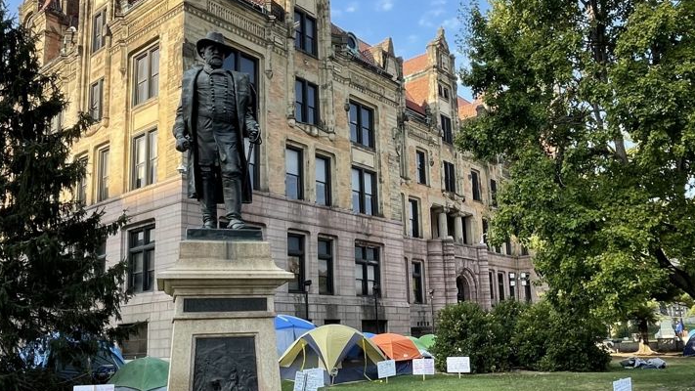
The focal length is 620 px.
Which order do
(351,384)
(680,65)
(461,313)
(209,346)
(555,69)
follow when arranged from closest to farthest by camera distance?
(209,346)
(680,65)
(555,69)
(351,384)
(461,313)

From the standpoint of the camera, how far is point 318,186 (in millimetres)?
31200

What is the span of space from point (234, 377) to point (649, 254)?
10694 millimetres

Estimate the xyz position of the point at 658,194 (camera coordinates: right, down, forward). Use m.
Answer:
(7.34, -0.03, 14.45)

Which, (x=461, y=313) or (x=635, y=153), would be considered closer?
(x=635, y=153)

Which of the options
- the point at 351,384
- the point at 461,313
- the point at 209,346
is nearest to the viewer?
the point at 209,346

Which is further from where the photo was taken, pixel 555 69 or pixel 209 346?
pixel 555 69

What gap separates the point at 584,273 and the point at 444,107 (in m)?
32.3

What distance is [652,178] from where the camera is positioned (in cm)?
1461

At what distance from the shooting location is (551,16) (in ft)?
55.3

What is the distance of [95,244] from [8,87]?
4613mm

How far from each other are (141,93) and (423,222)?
20.6m

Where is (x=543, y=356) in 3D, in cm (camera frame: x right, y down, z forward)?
(856, 699, 2678)

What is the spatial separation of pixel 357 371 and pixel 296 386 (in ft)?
29.3

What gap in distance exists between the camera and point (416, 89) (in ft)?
156

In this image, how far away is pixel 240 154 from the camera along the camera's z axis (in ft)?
27.2

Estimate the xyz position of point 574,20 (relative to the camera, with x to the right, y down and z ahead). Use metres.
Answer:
(6.45, -4.98, 17.41)

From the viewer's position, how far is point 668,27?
13591 millimetres

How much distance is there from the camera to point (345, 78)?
33.1 m

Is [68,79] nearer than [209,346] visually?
No

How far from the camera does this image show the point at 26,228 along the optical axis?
15323 mm

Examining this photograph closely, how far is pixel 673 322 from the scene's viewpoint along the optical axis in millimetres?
71597

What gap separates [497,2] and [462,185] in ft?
92.0
